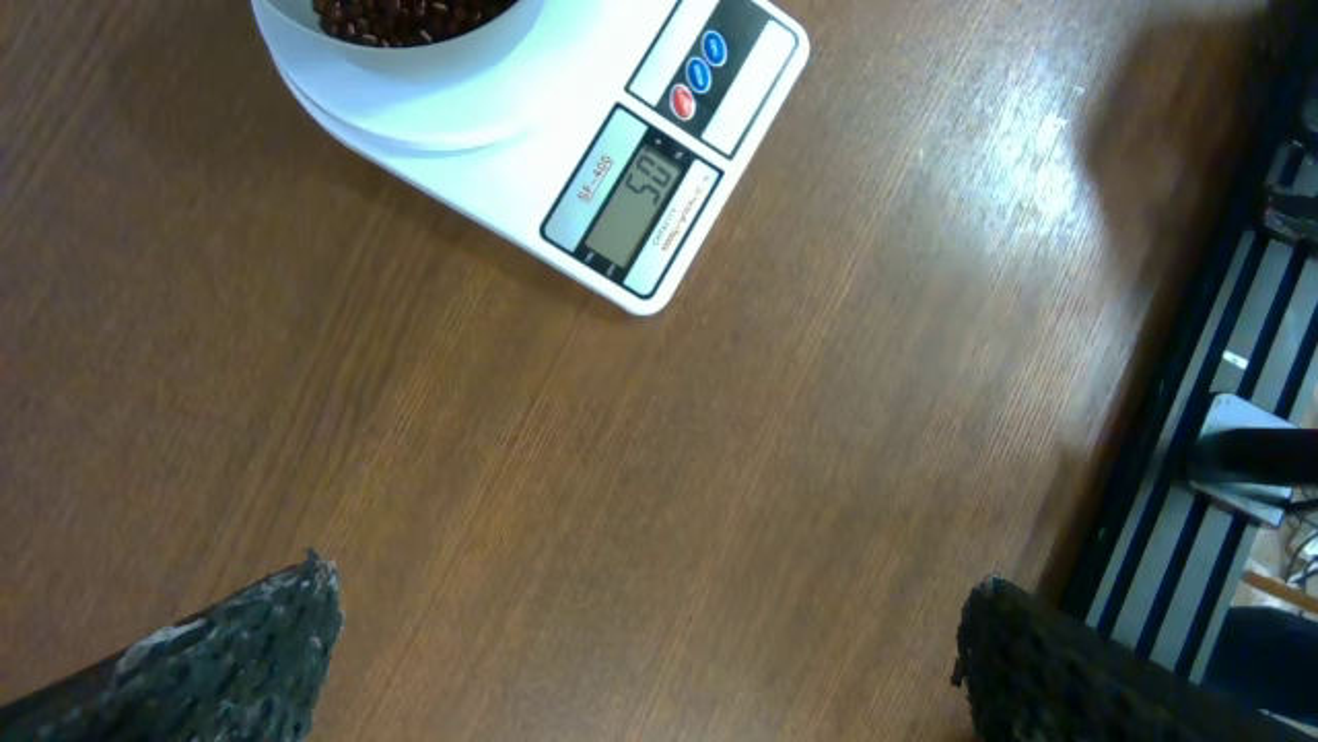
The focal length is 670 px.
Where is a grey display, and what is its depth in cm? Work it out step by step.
Location: (647, 182)
Endpoints: (605, 256), (662, 156)
Apparent size = sqrt((662 - 605)**2 + (256 - 156)**2) = 115 px
Physical size ~ 5.1 cm
Depth = focal length * physical size / apparent size = 670 * 5.1 / 115 = 29.7 cm
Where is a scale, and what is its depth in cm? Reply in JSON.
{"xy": [573, 122], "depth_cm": 28.3}
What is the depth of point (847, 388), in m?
0.309
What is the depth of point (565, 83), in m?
0.276
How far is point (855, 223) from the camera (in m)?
0.314
